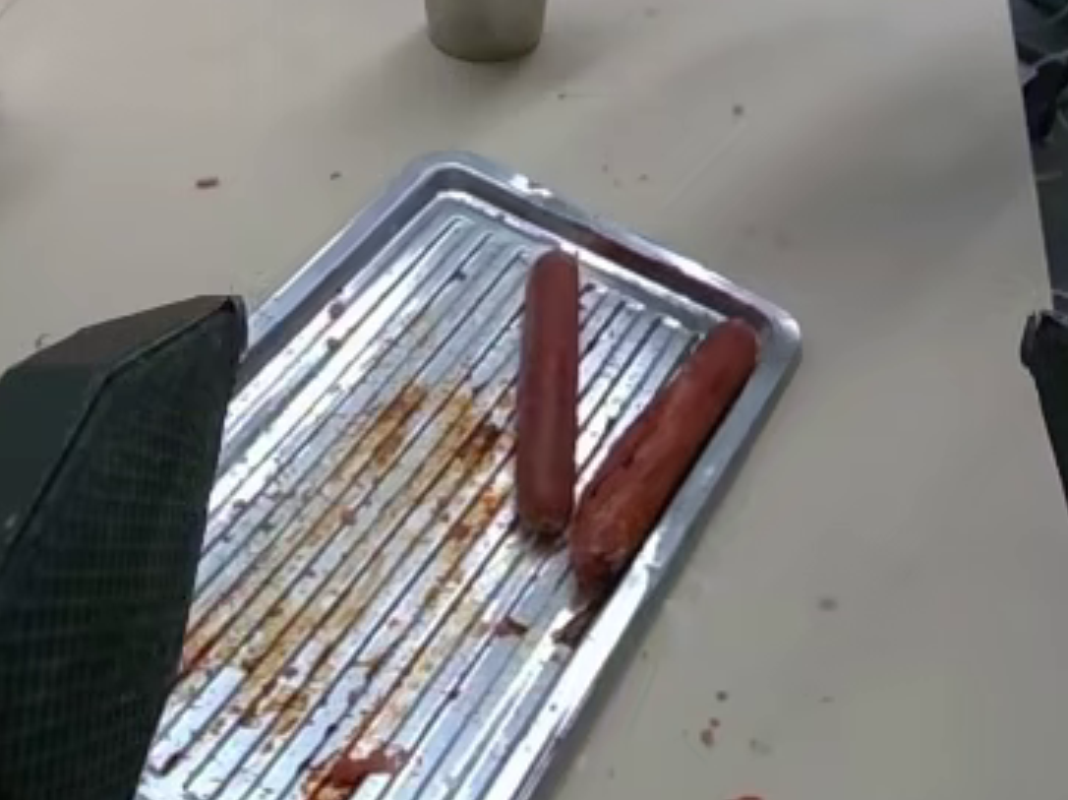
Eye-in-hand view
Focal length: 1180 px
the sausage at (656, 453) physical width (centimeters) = 2.1
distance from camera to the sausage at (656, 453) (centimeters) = 31.1
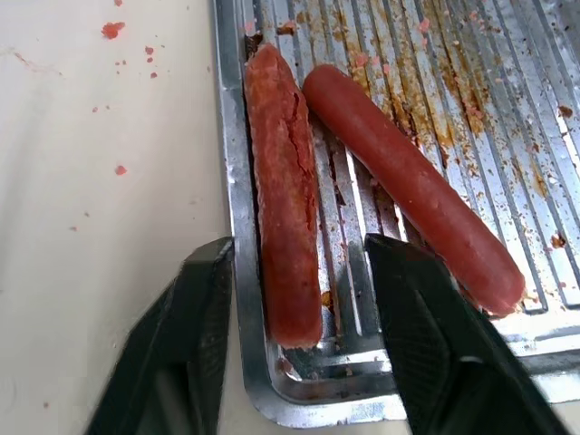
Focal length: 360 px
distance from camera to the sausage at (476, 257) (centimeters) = 11.2
